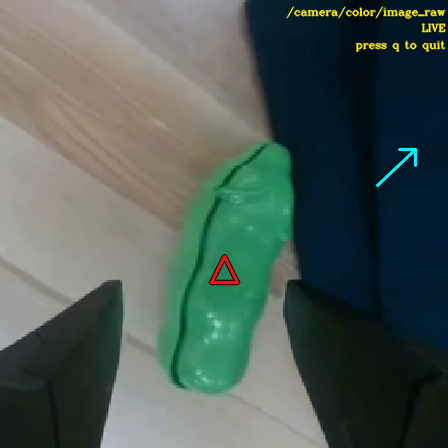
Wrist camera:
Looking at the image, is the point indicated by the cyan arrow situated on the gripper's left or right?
right

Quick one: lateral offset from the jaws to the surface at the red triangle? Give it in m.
0.006 m to the right

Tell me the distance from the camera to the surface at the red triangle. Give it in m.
0.119 m

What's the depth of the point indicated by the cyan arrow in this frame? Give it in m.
0.129 m

